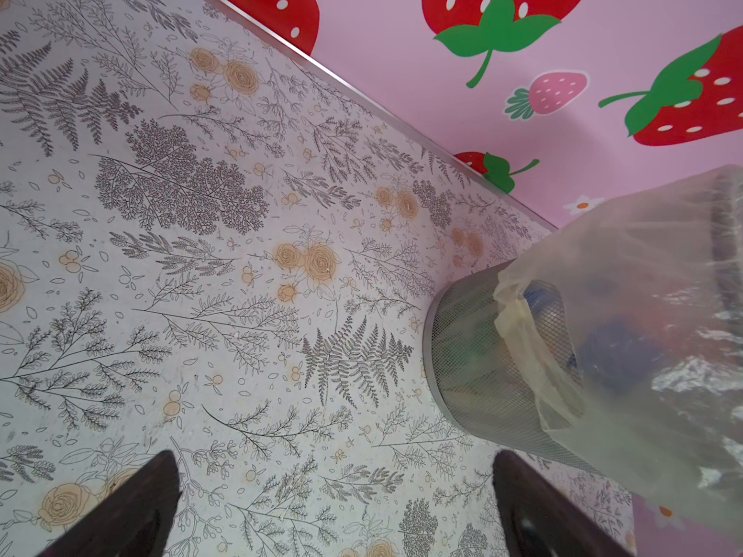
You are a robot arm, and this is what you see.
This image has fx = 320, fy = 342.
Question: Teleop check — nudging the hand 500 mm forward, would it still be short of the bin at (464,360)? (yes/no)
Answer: no

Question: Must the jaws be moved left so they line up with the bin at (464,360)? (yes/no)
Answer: no

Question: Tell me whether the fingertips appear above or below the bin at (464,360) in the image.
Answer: below

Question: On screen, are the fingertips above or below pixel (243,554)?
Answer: above

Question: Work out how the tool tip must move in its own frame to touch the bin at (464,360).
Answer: right 138 mm, down 149 mm, forward 221 mm

